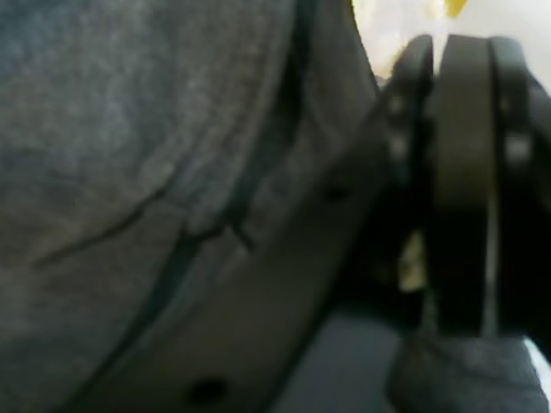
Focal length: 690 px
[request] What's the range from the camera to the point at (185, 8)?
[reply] I'd estimate 166 mm.
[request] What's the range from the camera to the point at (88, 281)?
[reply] I'd estimate 161 mm.
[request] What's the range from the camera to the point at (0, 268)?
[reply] I'd estimate 166 mm.
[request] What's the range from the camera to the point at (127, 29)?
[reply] I'd estimate 164 mm.
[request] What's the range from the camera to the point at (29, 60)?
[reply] I'd estimate 165 mm.
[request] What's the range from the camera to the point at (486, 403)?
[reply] I'd estimate 140 mm.
